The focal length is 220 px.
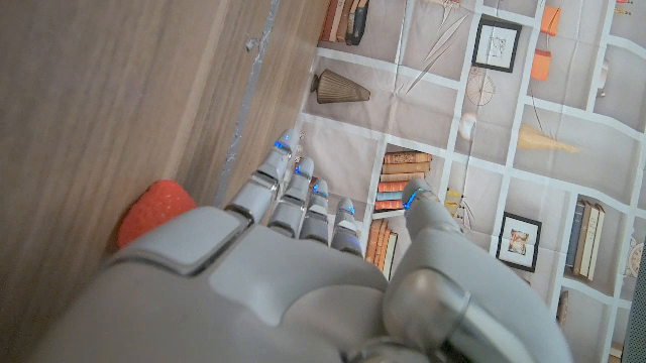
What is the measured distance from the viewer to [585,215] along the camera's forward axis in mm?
518

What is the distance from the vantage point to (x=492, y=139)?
0.51 m

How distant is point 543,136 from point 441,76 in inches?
10.56

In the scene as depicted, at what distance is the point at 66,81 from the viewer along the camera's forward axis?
0.279 ft

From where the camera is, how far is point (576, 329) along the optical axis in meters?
0.52

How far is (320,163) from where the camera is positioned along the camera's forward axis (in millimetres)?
503

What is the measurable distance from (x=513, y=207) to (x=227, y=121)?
0.61 meters

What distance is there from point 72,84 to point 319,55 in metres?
0.50

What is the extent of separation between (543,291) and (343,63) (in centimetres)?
66.6

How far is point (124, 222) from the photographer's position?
12.2 centimetres

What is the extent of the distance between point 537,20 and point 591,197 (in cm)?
39.8

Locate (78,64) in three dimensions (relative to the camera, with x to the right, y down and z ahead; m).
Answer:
(-0.097, -0.045, 0.087)

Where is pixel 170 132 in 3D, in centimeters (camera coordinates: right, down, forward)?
(-10.0, -3.3, 14.3)

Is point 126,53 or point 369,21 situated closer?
point 126,53

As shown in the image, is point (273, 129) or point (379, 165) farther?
point (379, 165)

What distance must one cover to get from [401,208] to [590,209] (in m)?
0.44

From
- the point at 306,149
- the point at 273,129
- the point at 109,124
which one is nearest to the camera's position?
the point at 109,124

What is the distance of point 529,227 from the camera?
51.4cm

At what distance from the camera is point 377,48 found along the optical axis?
514 mm

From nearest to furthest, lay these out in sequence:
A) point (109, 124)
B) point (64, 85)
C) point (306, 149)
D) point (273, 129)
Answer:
point (64, 85) → point (109, 124) → point (273, 129) → point (306, 149)

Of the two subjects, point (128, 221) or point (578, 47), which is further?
point (578, 47)

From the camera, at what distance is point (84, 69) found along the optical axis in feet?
0.29

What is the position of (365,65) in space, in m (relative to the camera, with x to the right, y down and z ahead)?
(0.089, -0.263, 0.512)
